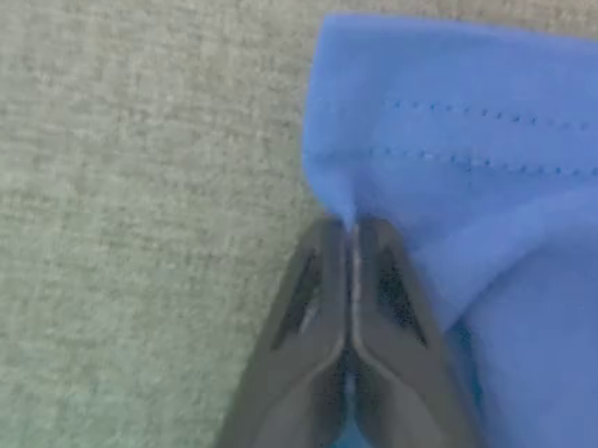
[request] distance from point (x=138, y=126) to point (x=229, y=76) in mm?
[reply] 16
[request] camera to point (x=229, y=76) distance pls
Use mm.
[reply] 111
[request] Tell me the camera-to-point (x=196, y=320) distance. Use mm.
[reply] 108
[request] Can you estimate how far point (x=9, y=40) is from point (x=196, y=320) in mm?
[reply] 52
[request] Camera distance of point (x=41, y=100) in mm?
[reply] 110
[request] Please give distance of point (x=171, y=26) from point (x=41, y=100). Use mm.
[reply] 23
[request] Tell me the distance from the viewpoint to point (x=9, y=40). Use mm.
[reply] 110
